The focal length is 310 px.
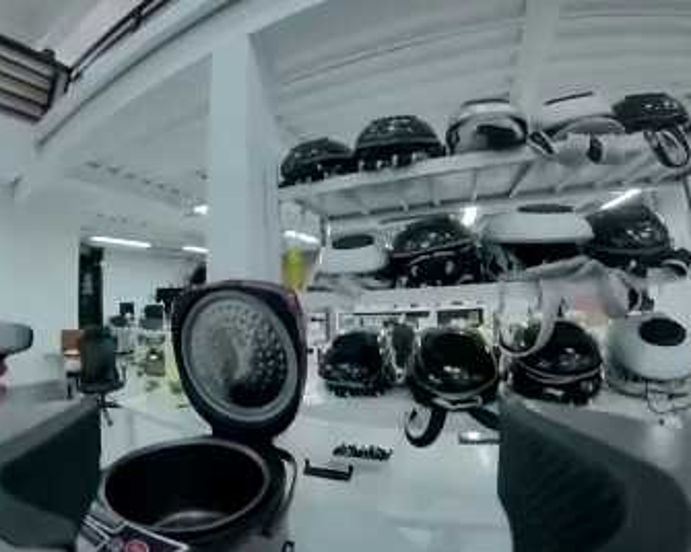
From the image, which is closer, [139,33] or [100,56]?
[139,33]

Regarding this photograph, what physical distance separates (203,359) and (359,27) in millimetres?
1530

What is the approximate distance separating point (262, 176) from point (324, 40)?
2.521 ft

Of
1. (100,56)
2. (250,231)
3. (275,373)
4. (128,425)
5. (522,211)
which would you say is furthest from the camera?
(100,56)

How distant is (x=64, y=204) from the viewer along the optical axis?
125.12 inches

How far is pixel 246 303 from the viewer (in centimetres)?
48.6

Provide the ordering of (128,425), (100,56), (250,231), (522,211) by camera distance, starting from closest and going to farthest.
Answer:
1. (522,211)
2. (250,231)
3. (128,425)
4. (100,56)

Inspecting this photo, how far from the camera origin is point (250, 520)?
1.007ft

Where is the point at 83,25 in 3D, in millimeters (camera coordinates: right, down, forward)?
(-3375, -3414, 2524)

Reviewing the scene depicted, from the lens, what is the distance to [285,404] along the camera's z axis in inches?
19.03

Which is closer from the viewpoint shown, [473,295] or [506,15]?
[473,295]

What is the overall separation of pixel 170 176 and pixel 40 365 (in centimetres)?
299.8

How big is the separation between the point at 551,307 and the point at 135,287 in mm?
6913

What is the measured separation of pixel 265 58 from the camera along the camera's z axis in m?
1.315

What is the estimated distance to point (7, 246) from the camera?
2.398 m

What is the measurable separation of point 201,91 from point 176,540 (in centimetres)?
200.2

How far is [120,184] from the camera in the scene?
287.9cm

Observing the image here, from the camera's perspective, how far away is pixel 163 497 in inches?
15.73

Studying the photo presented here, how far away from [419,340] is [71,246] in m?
4.576

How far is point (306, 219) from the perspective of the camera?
1.544m

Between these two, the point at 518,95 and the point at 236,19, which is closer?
the point at 236,19

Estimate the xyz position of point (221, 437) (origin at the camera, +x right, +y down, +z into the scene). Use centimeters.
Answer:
(-21.5, 29.9, 50.6)

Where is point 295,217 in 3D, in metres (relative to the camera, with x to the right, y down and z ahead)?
(-0.236, -0.285, 1.483)
